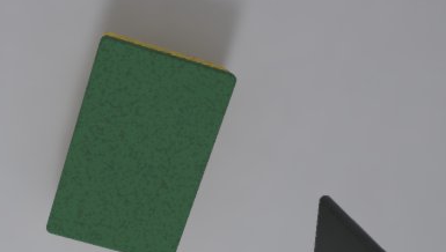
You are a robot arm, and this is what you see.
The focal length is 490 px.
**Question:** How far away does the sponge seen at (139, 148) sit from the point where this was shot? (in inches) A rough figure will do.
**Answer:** 8 in

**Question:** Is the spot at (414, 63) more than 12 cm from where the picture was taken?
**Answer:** yes

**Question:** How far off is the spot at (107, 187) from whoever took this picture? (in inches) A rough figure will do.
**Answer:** 8 in

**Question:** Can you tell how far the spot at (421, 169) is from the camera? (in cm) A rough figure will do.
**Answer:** 25 cm

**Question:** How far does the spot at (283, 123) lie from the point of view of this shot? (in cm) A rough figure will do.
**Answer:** 23 cm

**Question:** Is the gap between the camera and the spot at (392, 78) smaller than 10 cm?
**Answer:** no

